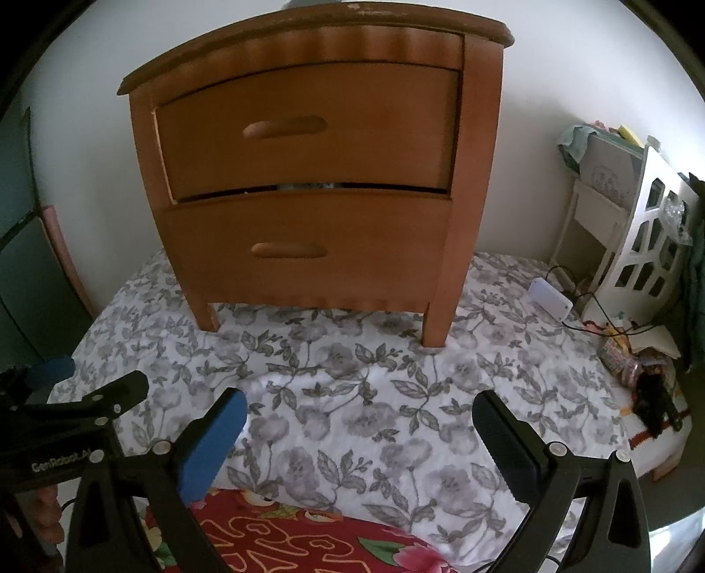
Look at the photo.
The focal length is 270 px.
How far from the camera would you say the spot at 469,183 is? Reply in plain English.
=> The spot at 469,183 sits about 26.8cm away.
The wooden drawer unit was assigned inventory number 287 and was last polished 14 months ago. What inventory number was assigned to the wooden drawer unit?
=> Inventory number 287.
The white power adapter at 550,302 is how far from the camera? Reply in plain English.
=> The white power adapter at 550,302 sits about 50.6cm away.
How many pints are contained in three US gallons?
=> 24 US pints.
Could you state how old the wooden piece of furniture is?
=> Its age cannot be determined from the photograph.
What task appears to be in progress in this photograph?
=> A pair of grippers appears to be positioned to handle something on or around the fabric-covered surface, although the exact task is not clear.
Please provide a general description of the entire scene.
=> A brown wooden drawer unit stands against a pale wall on a surface covered with grey and white floral fabric. Black gripper jaws extend into the foreground, near a red patterned textile. A white object with a cable and assorted clutter are visible on the right.
